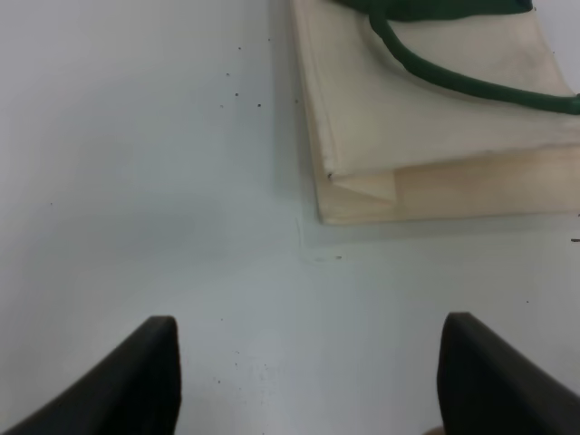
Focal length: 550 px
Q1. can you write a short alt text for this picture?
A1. a cloth bag with a dark strap lies on a pale, speckled surface, with two black gripper fingers at the bottom corners.

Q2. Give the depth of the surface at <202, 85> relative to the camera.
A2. Roughly 49.9 cm

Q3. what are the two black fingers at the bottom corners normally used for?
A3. they're used for gripping and picking up objects.

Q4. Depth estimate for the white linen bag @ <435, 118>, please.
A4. Roughly 41.7 cm

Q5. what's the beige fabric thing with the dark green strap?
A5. it looks like a canvas tote bag lying flat.

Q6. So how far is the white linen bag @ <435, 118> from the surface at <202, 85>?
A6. Roughly 21.0 cm

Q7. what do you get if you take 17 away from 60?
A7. 43

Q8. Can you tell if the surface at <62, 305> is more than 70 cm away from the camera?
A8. No

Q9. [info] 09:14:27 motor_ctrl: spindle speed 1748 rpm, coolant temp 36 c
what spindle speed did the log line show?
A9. 1748 rpm

